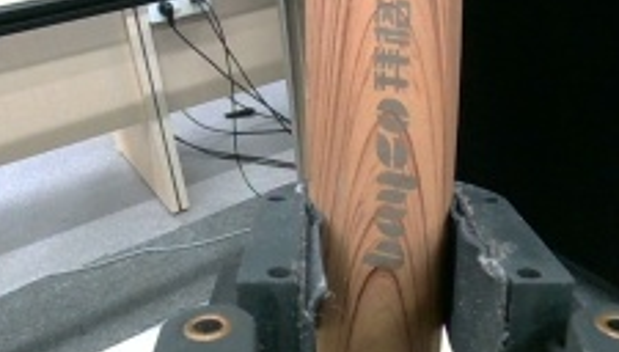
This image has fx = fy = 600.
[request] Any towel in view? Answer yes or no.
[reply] no
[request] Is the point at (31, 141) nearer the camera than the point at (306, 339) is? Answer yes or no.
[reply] no
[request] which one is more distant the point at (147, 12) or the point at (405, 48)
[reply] the point at (147, 12)
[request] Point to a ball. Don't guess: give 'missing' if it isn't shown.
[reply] missing
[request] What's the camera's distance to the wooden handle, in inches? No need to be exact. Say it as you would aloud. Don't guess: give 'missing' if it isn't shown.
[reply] four inches
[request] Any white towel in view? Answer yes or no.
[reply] no
